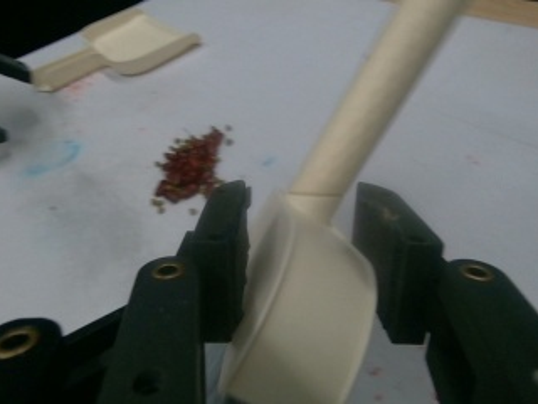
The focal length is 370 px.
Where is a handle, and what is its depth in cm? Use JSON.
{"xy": [78, 64], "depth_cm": 43.1}
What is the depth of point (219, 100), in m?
0.347
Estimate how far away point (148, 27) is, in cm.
50.4
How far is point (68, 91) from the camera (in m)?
0.423
